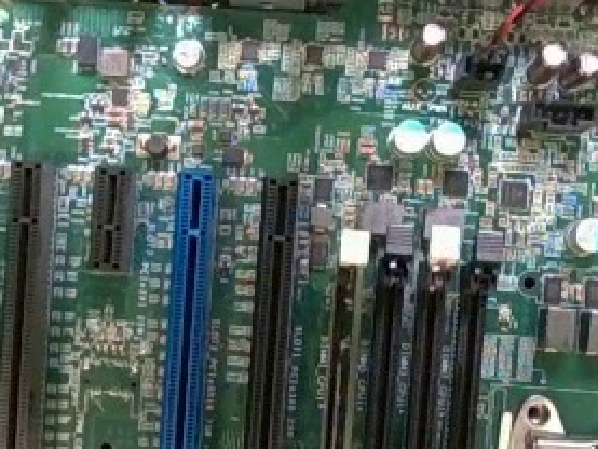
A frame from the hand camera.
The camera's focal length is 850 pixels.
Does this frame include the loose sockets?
No
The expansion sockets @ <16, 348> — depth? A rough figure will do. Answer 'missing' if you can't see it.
20 cm
